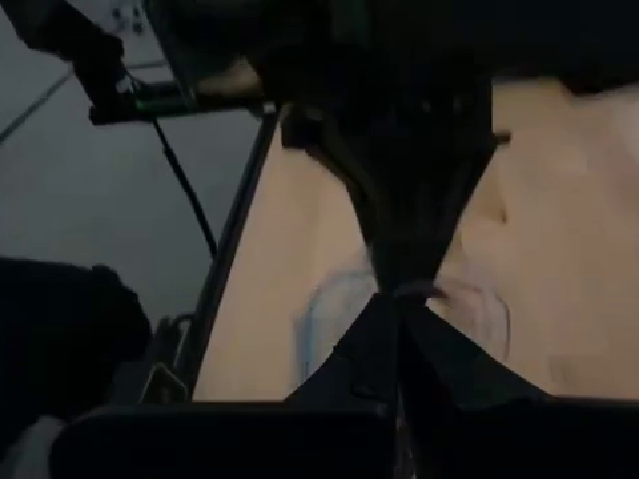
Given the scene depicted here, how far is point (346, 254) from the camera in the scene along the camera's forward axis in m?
0.38

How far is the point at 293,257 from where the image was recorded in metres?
0.39

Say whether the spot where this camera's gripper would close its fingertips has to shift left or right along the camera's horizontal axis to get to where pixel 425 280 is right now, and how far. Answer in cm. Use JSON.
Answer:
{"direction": "right", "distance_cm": 2.3}

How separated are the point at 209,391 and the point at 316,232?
16.6cm

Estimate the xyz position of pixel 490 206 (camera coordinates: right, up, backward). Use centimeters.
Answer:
(15.6, 3.0, -38.3)

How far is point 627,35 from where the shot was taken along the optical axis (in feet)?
0.26

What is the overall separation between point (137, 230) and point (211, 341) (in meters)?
1.37

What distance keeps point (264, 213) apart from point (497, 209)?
8.82 inches

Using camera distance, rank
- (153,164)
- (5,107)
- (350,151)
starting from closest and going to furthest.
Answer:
(350,151) → (153,164) → (5,107)

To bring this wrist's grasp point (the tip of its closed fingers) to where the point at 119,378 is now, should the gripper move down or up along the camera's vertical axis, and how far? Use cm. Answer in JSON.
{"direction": "down", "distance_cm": 6.8}

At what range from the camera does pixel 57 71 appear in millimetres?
2859

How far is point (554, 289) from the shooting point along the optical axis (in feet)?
1.02

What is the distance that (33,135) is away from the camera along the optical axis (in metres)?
2.31

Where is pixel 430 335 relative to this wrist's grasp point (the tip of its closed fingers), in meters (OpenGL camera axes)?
(0.002, 0.001, 0.031)

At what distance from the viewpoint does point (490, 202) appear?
38.7 cm

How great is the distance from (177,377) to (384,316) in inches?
9.95

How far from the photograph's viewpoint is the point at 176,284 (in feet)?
4.52

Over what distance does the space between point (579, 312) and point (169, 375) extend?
11.33 inches

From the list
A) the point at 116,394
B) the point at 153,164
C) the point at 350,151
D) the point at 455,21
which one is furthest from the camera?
the point at 153,164

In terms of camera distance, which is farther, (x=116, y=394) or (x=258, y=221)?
(x=258, y=221)

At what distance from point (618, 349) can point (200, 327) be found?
30.7 cm

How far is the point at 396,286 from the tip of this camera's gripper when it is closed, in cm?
5.8

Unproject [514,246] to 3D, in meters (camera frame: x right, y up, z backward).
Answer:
(0.162, -0.006, -0.347)

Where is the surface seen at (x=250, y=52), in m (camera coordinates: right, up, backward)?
(-0.021, 0.057, -0.132)

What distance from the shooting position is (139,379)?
0.893 ft

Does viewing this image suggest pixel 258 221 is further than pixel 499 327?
Yes

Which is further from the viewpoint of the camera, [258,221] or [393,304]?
[258,221]
